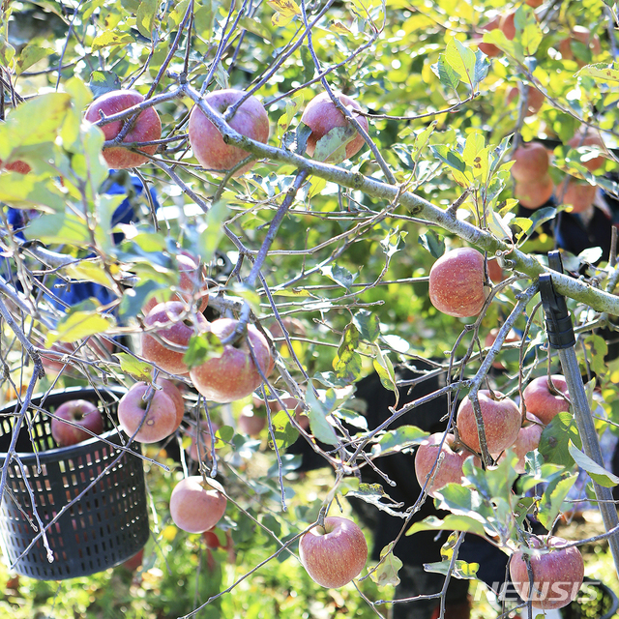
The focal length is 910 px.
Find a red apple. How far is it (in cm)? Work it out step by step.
Location: (239, 123)
Edge pixels: (200, 164), (252, 96)
Span in pixels = sqrt((252 - 200)**2 + (164 - 96)**2) = 86 px
Real span ~ 9.6 cm
Distance from the camera = focal length * real span / span in pixels = 910 * 9.6 / 86 = 101.6 cm
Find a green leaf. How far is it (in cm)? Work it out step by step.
Location: (448, 524)
Edge pixels: (406, 531), (483, 525)
Span in pixels = sqrt((483 - 406)**2 + (531 - 525)**2) = 77 px
Real span ~ 7.5 cm
Distance from the camera = focal length * real span / span in pixels = 910 * 7.5 / 77 = 88.6 cm
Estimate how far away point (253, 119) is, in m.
1.020
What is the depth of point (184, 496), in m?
1.404
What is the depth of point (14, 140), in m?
0.803
